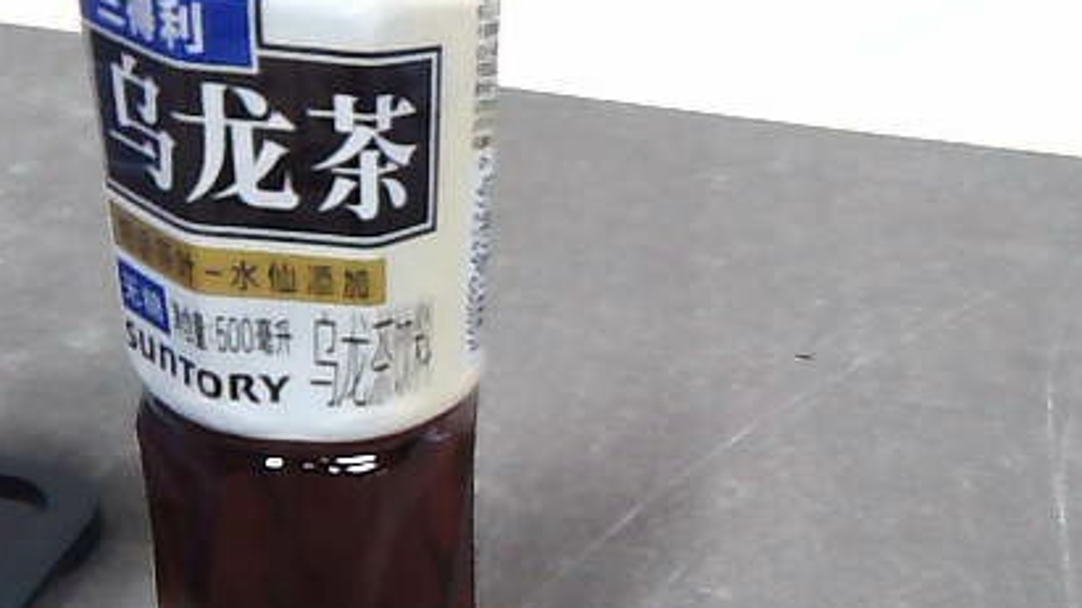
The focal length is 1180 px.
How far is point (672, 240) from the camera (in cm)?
52.0
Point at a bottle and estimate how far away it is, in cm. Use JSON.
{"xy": [293, 1], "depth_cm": 15.3}
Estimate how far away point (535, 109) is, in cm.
64.8
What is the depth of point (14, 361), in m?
0.38
